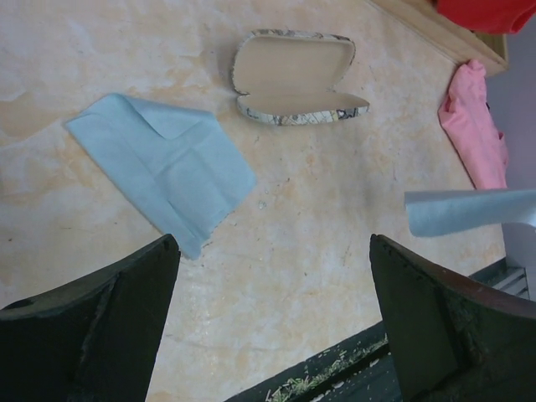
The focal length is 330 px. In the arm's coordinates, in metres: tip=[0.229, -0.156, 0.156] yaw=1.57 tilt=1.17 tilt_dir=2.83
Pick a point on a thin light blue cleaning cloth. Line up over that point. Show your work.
Thin light blue cleaning cloth: at (170, 158)
Where the gripper would land: (173, 253)
Gap right in the image ≈ -0.009 m
Gap up in the image ≈ 0.078 m
Image right, in the arm's axes = (cos(yaw), sin(yaw)) = (cos(1.57), sin(1.57)) = (0.001, 1.000)
Image up, in the arm's axes = (-sin(yaw), cos(yaw)) = (-1.000, 0.001)
Move = gap right × image right + gap up × image up = -0.009 × (0.001, 1.000) + 0.078 × (-1.000, 0.001) = (-0.078, -0.009) m
Target = tip + move = (0.229, -0.156) + (-0.078, -0.009) = (0.151, -0.165) m
Distance to move = √((-0.078)² + (-0.009)²) = 0.079 m
Already lined up (within 0.02 m)? 0.079 ≥ 0.02, so no
